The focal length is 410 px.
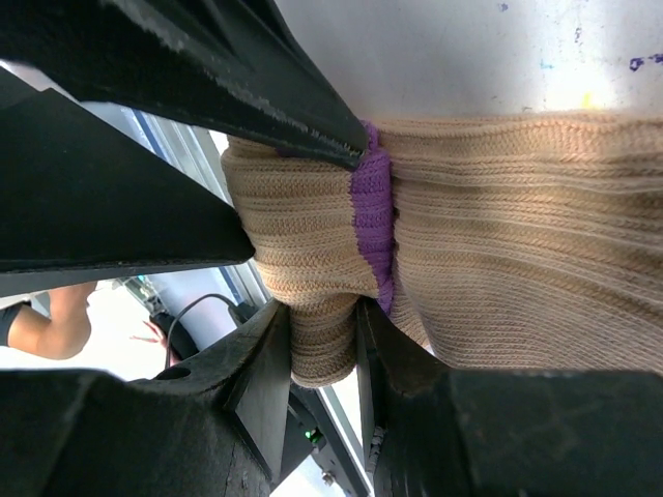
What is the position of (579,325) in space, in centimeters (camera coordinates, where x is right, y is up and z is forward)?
(5.0, -1.7, 8.5)

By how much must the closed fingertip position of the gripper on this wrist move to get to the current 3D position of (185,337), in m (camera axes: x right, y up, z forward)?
(-0.240, -0.126, 0.498)

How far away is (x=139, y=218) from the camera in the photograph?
9.9 centimetres

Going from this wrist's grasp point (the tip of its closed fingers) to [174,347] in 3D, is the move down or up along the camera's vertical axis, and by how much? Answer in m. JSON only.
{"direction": "down", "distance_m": 0.139}

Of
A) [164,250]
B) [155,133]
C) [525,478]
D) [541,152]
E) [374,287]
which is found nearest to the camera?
[525,478]

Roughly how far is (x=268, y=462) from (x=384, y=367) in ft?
0.126

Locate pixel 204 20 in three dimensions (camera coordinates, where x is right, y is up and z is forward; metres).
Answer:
(-0.021, 0.035, 0.062)

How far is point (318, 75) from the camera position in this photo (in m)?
0.089

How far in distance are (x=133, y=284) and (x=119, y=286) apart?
2.34 inches

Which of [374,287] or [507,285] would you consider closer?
[507,285]

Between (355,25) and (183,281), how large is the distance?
40.2cm

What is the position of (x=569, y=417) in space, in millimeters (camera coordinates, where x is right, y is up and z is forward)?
(18, -13, 31)

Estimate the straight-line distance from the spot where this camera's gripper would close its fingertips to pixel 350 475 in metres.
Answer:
0.252

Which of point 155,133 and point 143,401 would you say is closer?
point 143,401

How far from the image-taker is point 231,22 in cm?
7.0

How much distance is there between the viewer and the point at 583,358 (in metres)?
0.088

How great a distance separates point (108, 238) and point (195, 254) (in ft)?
0.068

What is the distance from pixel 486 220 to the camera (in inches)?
3.57

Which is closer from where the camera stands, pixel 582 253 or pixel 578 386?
pixel 578 386

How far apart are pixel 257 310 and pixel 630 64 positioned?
0.864ft

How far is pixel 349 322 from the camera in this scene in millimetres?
126

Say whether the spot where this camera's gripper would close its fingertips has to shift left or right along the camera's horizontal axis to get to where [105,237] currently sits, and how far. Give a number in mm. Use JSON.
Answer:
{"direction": "left", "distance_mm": 47}

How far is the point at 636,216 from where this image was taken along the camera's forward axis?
0.068m

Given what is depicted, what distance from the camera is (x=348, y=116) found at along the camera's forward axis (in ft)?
0.289

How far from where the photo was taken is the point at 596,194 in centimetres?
7.2

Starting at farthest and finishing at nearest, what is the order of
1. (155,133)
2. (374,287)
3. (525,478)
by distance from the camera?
(155,133) > (374,287) > (525,478)

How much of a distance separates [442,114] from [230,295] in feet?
0.822
